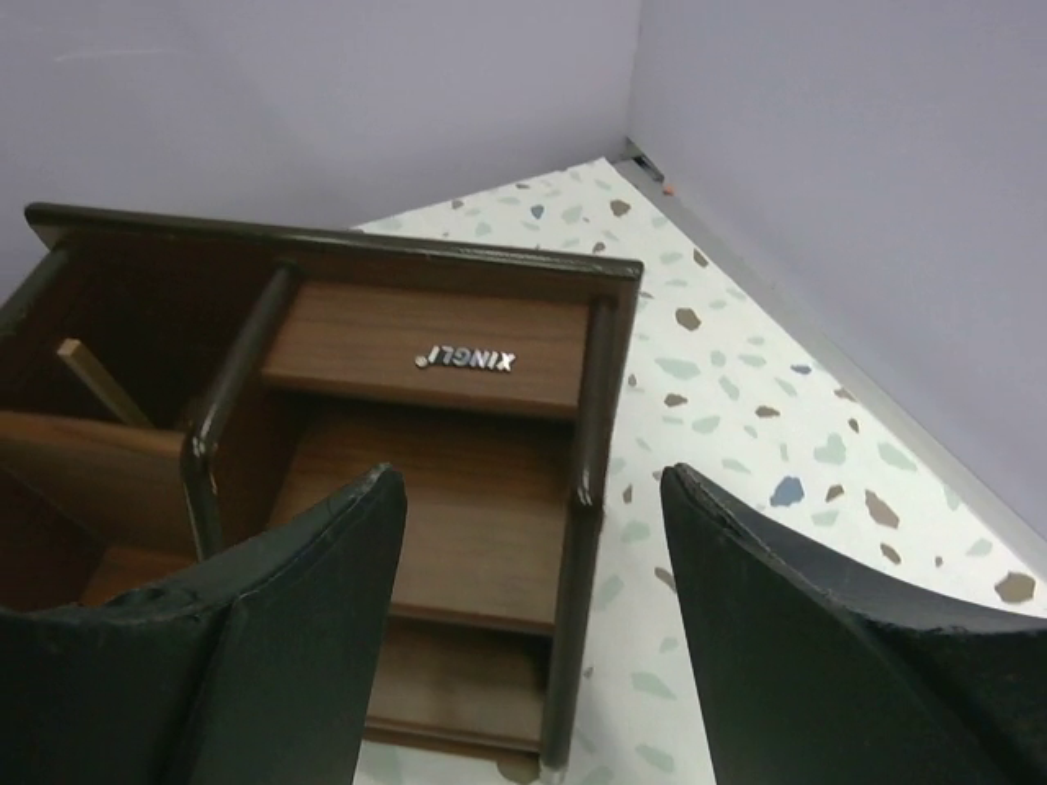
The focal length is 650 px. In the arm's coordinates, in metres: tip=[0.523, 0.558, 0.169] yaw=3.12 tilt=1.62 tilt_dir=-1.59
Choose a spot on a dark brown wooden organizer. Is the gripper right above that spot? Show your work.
Dark brown wooden organizer: pixel (267, 347)
Where the gripper would land: (526, 586)
Offset right in the image: about -0.077 m
Offset up in the image: about 0.051 m
Image right, in the arm's axes = (cos(yaw), sin(yaw)) = (cos(3.12), sin(3.12)) = (-1.000, 0.022)
Image up, in the arm's axes = (-sin(yaw), cos(yaw)) = (-0.022, -1.000)
Move = offset right * image right + offset up * image up = -0.077 * (-1.000, 0.022) + 0.051 * (-0.022, -1.000) = (0.076, -0.053) m
New position = tip + move = (0.523, 0.558) + (0.076, -0.053) = (0.599, 0.505) m
Length of the move = sqrt(0.076^2 + (-0.053)^2) = 0.093 m
Lined up (within 0.02 m)? 0.093 >= 0.02, so no
